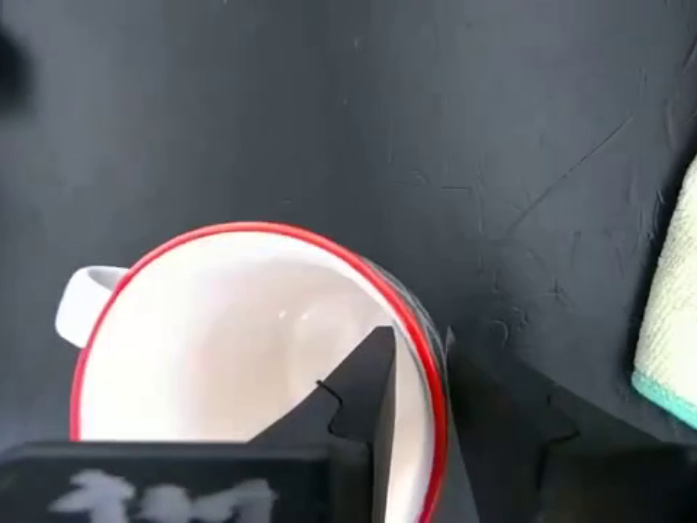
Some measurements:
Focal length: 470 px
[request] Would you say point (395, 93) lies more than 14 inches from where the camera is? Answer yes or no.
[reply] no
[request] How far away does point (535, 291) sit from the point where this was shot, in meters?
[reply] 0.183
